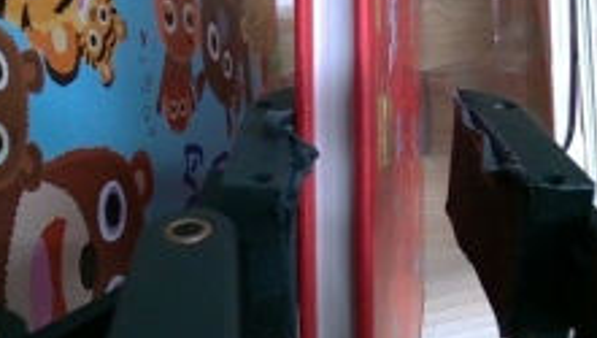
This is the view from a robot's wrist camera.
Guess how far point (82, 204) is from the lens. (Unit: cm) 10.3 cm, roughly.
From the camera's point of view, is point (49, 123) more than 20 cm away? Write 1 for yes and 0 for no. 0
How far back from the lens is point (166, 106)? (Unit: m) Looks like 0.142 m.
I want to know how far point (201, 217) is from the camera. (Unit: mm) Close to 76 mm.
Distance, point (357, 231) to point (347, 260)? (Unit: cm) Looks like 0.5 cm.
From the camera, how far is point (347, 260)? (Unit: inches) 3.5 in from the camera.
